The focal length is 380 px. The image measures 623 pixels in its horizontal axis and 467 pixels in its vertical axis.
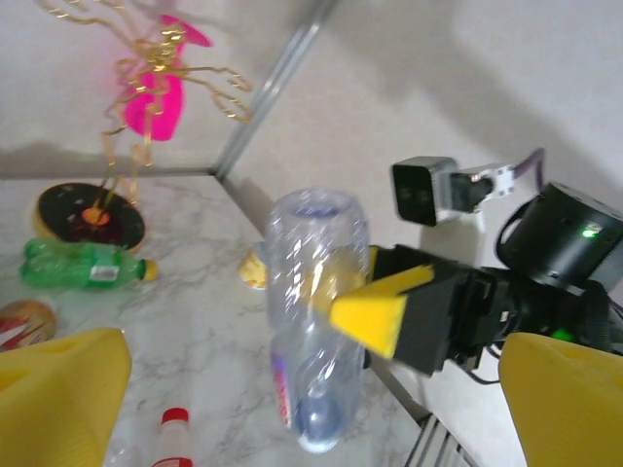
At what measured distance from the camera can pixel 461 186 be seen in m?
0.233

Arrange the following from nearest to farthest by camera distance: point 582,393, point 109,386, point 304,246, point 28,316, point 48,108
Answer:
1. point 582,393
2. point 109,386
3. point 304,246
4. point 28,316
5. point 48,108

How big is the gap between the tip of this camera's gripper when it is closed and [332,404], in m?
0.156

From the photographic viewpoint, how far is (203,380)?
52.2 cm

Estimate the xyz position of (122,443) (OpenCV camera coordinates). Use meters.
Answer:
(-0.205, 0.231, 0.411)

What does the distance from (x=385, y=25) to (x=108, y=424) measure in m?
0.773

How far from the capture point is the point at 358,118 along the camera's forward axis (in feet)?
2.493

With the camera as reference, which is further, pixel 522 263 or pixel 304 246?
pixel 522 263

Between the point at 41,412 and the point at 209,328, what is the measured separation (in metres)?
0.547

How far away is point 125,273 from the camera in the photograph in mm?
520

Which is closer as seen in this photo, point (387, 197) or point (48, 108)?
point (48, 108)

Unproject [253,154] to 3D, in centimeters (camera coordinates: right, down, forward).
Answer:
(-13.6, -18.6, 91.3)

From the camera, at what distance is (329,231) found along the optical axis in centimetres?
19.1

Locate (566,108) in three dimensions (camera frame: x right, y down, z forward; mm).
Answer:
(391, -189, 577)

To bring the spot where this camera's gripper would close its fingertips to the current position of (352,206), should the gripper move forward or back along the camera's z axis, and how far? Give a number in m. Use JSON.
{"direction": "forward", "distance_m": 0.103}

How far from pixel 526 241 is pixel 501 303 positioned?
7.1 cm

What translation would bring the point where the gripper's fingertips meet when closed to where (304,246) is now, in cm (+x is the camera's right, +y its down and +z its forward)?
(-0.4, -2.2, 9.8)

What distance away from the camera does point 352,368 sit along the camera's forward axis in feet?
0.751

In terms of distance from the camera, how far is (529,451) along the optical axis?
8.3 cm

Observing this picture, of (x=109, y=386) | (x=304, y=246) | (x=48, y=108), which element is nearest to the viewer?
(x=109, y=386)

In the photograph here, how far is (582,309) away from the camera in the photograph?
267 millimetres

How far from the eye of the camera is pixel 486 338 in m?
0.223

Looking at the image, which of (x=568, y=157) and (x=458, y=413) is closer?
(x=568, y=157)

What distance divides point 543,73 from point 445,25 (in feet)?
0.595

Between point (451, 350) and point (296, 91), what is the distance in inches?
28.09

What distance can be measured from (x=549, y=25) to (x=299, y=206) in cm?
60.4

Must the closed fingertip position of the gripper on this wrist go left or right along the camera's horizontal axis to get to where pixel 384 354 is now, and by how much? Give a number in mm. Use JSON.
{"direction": "right", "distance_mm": 38}
